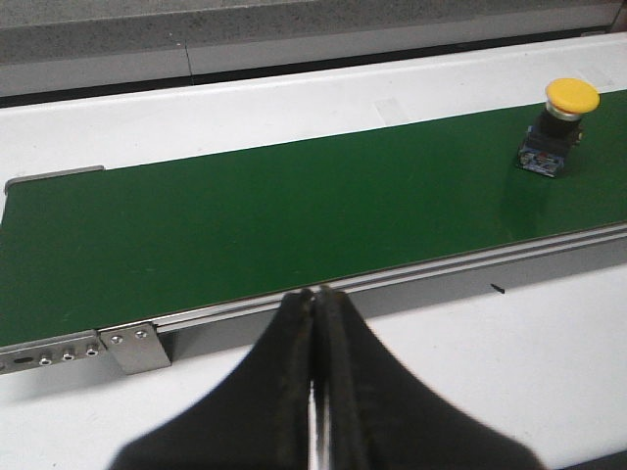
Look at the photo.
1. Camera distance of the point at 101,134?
roughly 538 millimeters
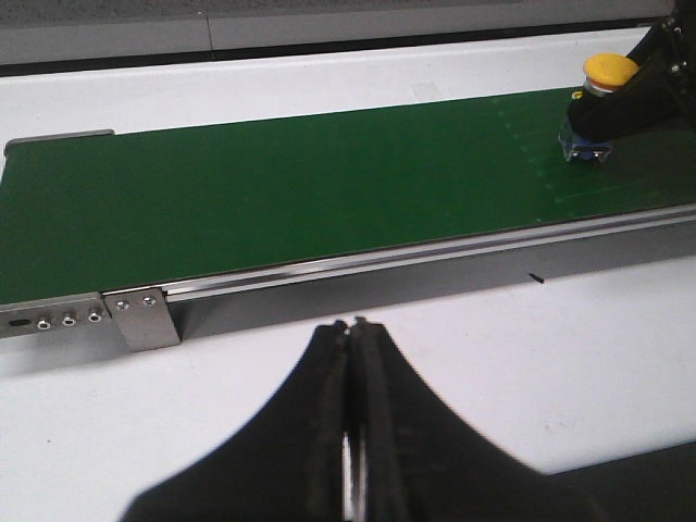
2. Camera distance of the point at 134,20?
roughly 552 millimeters
